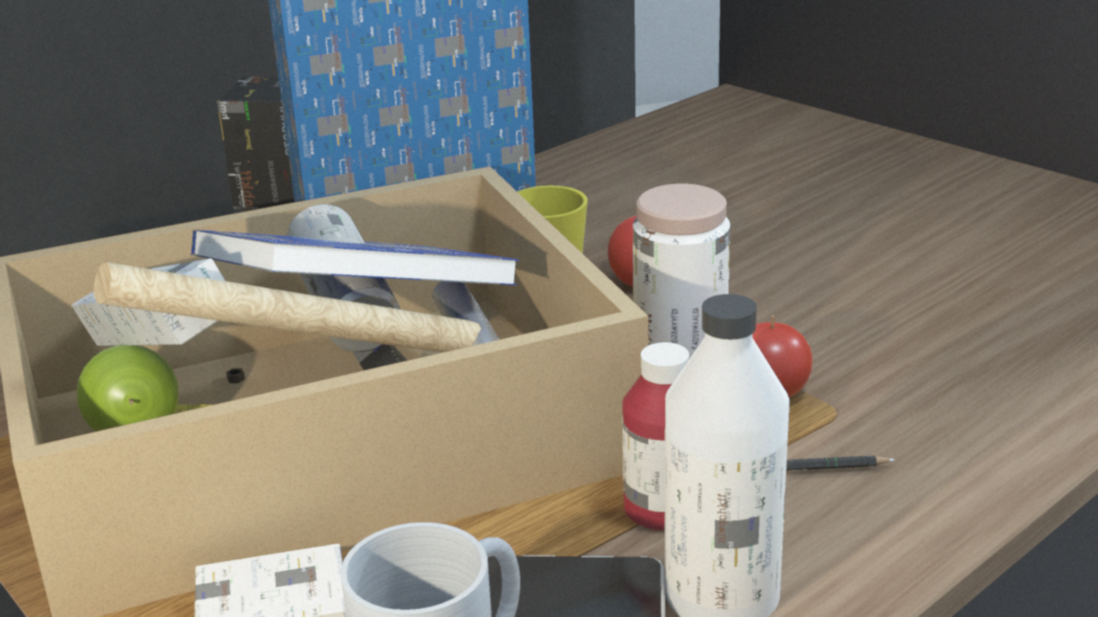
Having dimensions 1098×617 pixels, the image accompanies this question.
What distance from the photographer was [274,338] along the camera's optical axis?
1.15 metres

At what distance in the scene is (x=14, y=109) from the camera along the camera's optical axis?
1.29m

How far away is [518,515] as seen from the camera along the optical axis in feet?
3.08

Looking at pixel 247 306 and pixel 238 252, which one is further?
pixel 238 252

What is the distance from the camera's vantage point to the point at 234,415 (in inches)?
33.05

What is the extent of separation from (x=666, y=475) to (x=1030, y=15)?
808 millimetres

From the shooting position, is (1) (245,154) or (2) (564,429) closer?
(2) (564,429)

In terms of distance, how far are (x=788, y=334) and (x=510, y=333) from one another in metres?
0.24

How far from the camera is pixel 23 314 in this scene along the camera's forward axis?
1061 millimetres

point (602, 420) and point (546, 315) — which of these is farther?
point (546, 315)

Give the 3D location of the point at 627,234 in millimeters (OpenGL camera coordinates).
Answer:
(67, 64, -1204)

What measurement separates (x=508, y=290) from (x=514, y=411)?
0.25 meters

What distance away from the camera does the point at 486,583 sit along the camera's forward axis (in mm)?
720

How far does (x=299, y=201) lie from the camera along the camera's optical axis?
1171mm

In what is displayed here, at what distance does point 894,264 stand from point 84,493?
741mm

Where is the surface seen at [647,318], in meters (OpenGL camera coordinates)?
(0.065, -0.007, -0.928)

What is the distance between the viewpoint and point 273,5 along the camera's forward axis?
3.614ft
